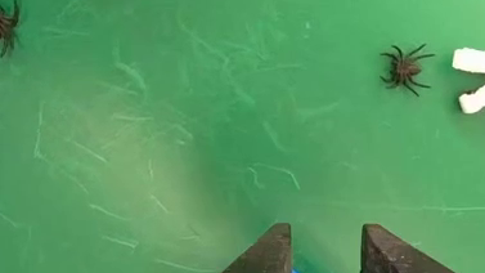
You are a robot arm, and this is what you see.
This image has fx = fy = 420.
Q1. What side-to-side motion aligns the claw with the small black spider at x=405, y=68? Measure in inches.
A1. It's 2.1 inches to the right.

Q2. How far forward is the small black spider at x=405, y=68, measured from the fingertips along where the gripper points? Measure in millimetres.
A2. 161 millimetres from the fingertips.

